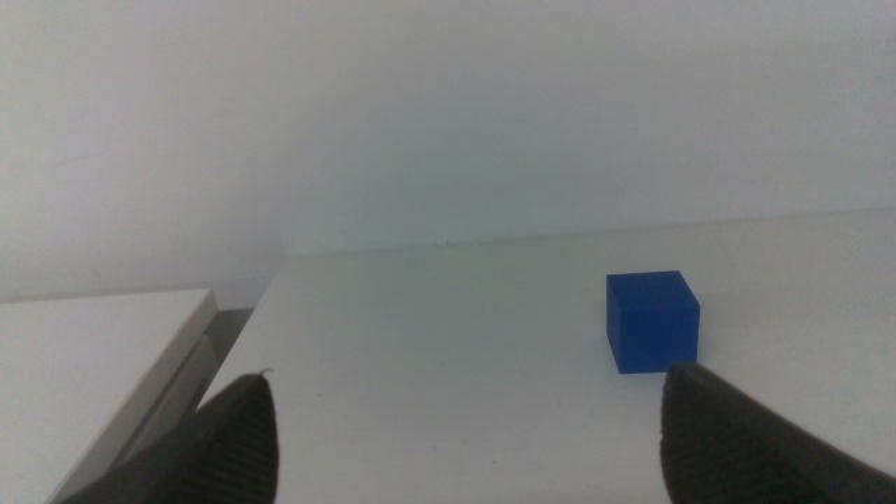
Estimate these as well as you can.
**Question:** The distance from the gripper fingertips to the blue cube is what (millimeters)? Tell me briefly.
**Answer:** Distance is 307mm.

